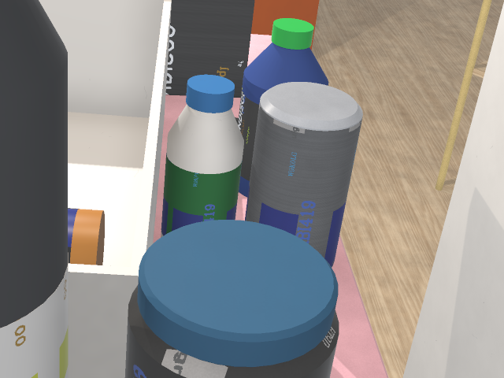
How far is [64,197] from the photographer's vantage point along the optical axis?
0.907 ft

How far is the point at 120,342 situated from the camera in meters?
0.373

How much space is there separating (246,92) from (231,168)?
10.7 centimetres

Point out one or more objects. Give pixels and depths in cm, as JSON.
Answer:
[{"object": "jar", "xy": [232, 305], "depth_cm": 29.2}]

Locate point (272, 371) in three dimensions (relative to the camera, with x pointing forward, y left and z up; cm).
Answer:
(29.0, -0.7, -6.3)

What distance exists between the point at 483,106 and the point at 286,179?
599mm

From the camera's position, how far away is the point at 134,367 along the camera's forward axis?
0.308 m

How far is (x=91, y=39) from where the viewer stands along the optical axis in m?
0.711

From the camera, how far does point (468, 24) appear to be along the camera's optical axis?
124.35 inches

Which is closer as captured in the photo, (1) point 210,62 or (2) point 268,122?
(2) point 268,122

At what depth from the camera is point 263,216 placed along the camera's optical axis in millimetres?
545

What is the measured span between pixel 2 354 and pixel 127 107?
49.1 cm

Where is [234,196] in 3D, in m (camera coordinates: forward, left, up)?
(0.553, 0.012, -0.005)

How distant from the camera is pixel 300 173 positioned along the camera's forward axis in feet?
1.702

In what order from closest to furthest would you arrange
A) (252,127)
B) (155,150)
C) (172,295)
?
(172,295)
(155,150)
(252,127)

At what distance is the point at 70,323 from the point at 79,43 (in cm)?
39.7

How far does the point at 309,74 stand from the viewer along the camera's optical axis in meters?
0.611

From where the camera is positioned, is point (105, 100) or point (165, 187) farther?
point (105, 100)
